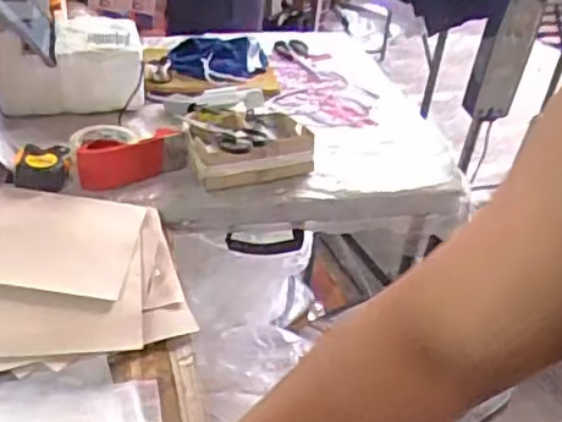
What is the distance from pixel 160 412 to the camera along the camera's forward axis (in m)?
0.728

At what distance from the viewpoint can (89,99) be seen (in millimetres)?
1232

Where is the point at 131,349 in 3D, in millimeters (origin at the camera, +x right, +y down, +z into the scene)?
(-166, 153, 764)

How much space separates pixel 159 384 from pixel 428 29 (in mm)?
1578

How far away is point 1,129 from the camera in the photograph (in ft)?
3.407

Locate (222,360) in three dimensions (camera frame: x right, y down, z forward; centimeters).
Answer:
(-11.2, 28.4, 132.4)

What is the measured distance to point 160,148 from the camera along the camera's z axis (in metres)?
1.020

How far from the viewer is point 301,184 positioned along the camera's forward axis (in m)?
1.063

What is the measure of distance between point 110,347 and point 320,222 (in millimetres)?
419

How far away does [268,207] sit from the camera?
1036mm

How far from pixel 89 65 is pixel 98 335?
1.796 ft

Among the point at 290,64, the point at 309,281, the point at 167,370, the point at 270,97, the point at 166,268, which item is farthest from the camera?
the point at 309,281

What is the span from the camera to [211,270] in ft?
4.514

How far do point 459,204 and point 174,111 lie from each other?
0.495 meters

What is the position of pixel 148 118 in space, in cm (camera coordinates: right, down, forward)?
(-23.4, -16.3, 120.8)

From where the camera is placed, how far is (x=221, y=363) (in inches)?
51.91

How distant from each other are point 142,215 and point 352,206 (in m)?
0.319

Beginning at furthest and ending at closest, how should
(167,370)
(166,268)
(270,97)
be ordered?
(270,97), (166,268), (167,370)

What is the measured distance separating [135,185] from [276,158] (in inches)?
8.39

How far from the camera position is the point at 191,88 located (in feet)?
4.185

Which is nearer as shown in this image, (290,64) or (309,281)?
(290,64)

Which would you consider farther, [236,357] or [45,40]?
[236,357]
